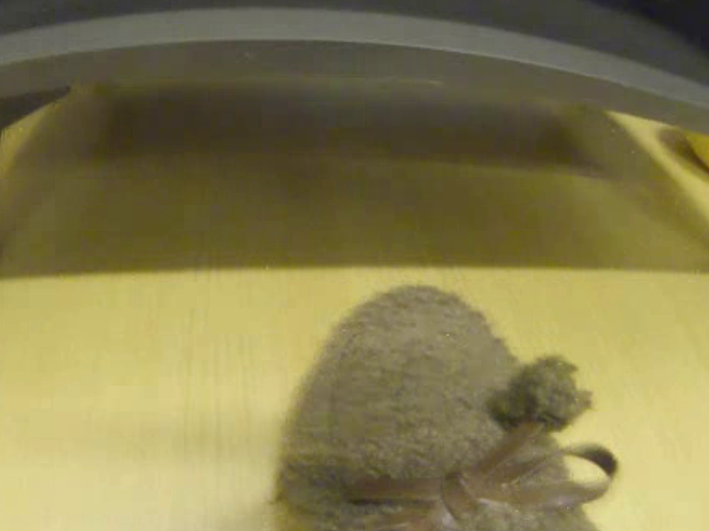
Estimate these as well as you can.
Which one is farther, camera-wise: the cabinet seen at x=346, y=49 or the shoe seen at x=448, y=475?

the cabinet

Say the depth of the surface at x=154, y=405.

17.7 cm

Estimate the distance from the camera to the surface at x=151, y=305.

21.1 cm

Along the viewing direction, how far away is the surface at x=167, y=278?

22.4 cm

